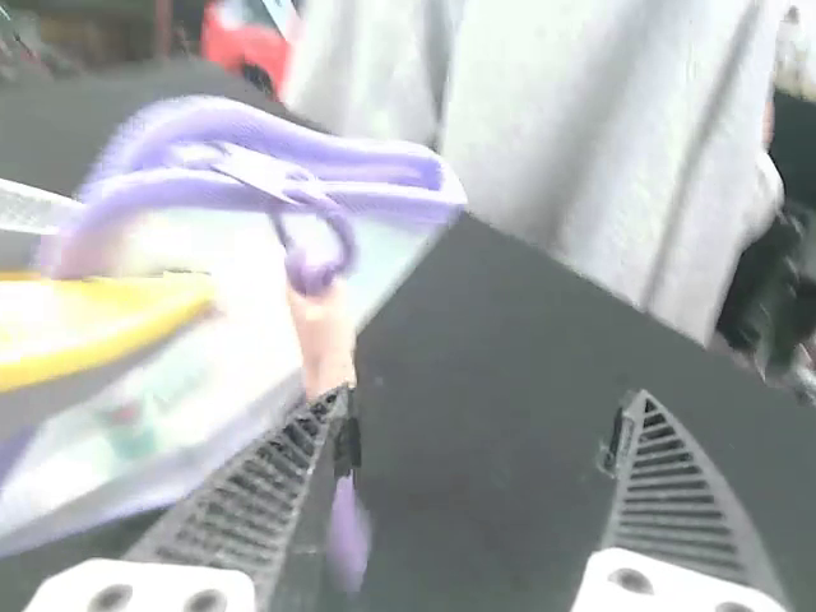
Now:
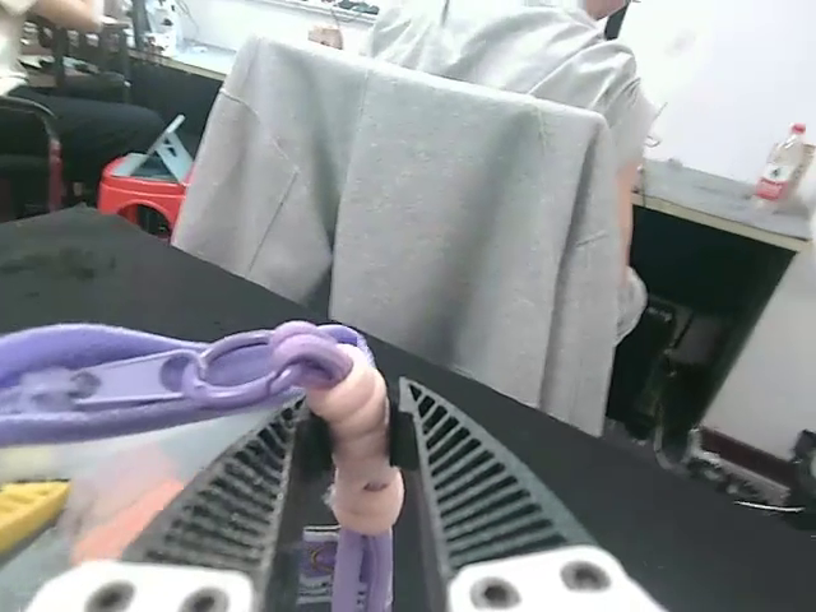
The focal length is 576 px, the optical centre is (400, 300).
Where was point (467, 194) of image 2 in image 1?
[598, 62]
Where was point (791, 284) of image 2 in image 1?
out of view
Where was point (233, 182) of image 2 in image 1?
[344, 37]
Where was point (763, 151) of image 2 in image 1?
out of view
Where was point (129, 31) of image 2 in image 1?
out of view
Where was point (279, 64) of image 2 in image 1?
out of view
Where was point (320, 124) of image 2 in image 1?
out of view
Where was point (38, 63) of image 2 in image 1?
out of view
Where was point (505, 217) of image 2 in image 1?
[638, 92]
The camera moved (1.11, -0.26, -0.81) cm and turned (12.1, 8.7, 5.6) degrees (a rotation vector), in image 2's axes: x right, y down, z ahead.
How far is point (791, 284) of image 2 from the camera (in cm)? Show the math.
In image 1: out of view, so can't triangulate
Depth ≈ 143.1 cm
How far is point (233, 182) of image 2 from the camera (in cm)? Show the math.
In image 1: (344, 37)
Lens distortion: small
Corrected for the turn = (344, 37) rotated by (-12.1, -8.7, -5.6) degrees = (242, 178)
Disparity in x = 242 - 233 = 9 px, too small to triangulate
Depth ≈ 72.4 cm
